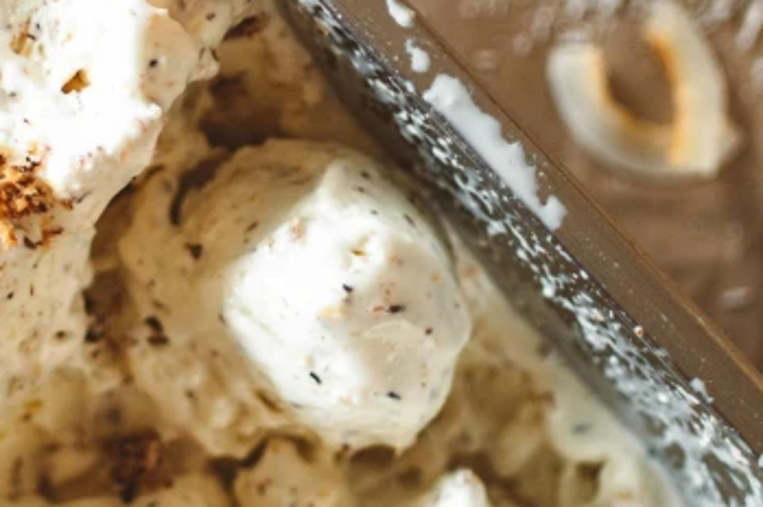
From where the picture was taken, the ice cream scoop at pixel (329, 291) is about twenty-nine centimetres away.
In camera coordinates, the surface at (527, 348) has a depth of thirty-one centimetres.
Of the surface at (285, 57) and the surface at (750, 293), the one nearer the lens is the surface at (285, 57).
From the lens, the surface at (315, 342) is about twenty-nine centimetres away.
